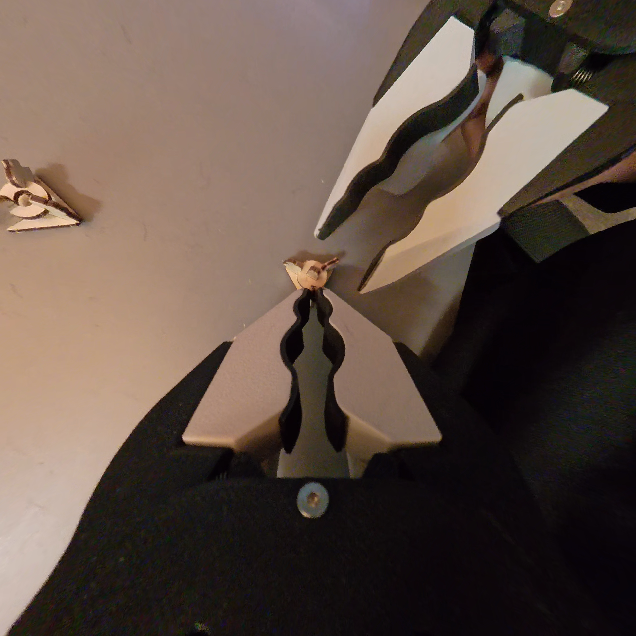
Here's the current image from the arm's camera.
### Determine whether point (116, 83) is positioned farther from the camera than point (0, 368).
Yep

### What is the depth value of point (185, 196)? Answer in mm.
151

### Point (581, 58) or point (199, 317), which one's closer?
point (581, 58)

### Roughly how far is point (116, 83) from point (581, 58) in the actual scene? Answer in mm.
210

